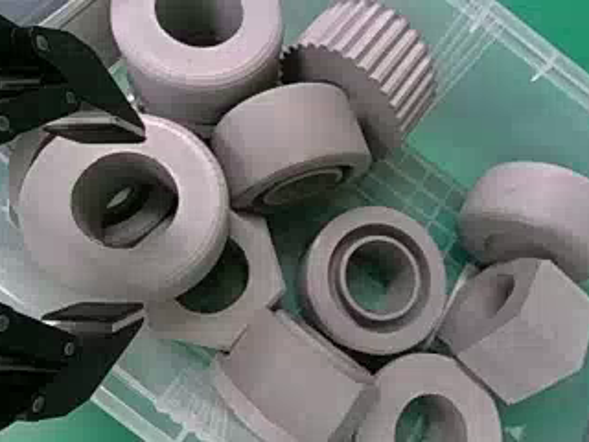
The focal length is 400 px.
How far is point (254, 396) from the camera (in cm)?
19.6
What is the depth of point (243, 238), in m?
0.25
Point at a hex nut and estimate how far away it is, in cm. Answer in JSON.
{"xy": [518, 325], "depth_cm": 23.6}
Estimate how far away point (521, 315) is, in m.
0.23
